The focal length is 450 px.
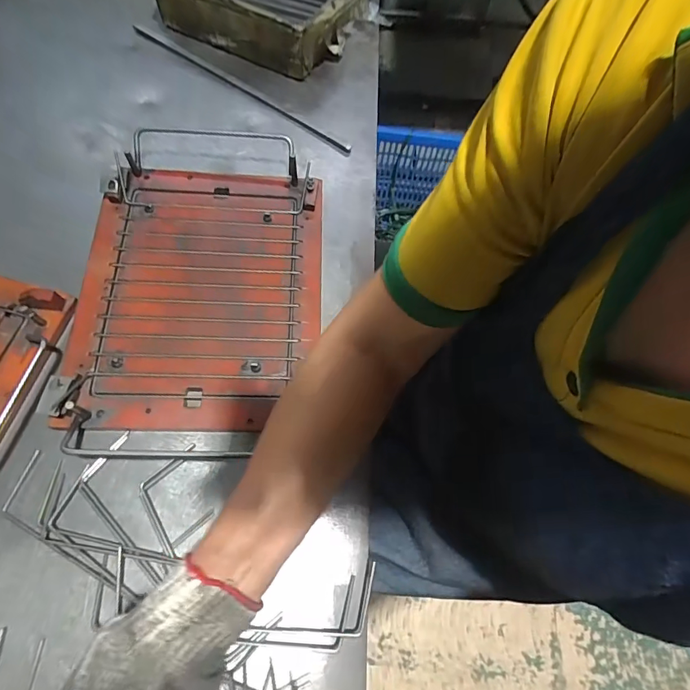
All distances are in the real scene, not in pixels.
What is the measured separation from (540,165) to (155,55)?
1.950ft

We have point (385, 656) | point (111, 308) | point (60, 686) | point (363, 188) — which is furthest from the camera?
point (385, 656)

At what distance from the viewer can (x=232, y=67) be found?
602 millimetres

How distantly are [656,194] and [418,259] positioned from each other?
0.383 ft

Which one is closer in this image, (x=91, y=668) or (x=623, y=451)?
(x=623, y=451)

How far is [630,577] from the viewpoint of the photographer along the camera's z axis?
0.763 feet

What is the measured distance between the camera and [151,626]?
0.867 ft

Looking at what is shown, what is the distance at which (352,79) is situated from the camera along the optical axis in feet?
2.073

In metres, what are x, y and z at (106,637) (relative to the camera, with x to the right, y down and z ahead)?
(-0.144, 0.177, 0.271)

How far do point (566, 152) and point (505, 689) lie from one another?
1.160m

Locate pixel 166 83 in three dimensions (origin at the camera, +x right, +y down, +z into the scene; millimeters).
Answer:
(-229, -336, 574)

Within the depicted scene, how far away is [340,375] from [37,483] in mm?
297

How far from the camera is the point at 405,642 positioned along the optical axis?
987 millimetres

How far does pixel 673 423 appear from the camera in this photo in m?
0.196

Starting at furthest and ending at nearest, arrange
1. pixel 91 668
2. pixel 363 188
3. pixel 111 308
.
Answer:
pixel 363 188 > pixel 111 308 > pixel 91 668

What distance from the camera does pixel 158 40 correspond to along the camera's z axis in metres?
0.603

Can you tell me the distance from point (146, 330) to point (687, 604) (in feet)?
1.467

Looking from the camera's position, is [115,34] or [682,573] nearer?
[682,573]

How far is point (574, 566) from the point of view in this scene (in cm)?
26.8

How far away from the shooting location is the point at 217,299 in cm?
46.3

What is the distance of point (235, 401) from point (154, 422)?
0.076 m

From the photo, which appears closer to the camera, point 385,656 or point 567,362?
point 567,362

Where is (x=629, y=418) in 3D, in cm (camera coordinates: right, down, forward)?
(13.8, 3.5, 21.6)
